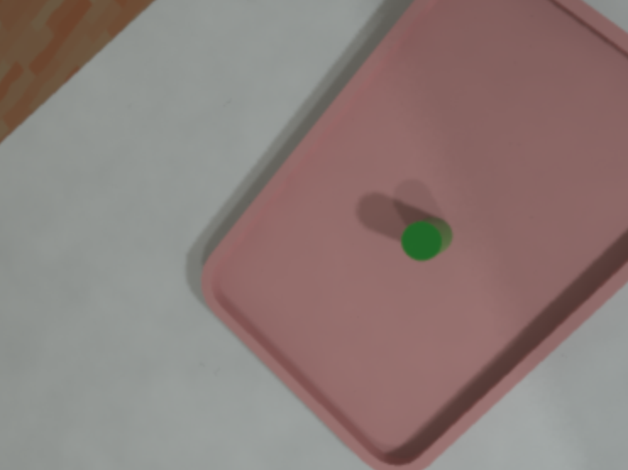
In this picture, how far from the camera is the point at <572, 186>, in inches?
Approximately 15.3 inches.

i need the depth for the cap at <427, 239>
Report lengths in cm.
Around 38.1 centimeters.

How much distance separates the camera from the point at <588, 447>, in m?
Estimated at 0.400 meters.

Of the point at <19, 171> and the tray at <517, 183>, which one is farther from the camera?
It would be the point at <19, 171>.

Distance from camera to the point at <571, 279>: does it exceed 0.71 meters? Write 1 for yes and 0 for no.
0

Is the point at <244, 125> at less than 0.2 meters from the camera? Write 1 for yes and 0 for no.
0

